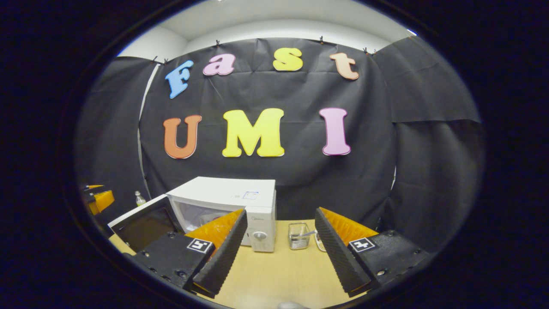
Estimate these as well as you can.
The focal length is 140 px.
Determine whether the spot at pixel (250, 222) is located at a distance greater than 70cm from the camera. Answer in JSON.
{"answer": false}
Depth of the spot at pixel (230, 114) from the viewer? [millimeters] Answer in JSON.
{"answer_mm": 720}
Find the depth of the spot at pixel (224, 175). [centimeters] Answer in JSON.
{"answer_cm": 75.0}
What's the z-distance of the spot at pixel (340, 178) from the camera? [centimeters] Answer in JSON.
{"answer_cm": 68.4}
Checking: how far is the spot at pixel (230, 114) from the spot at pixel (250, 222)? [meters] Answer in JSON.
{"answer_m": 0.643}
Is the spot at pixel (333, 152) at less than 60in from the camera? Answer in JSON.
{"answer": true}
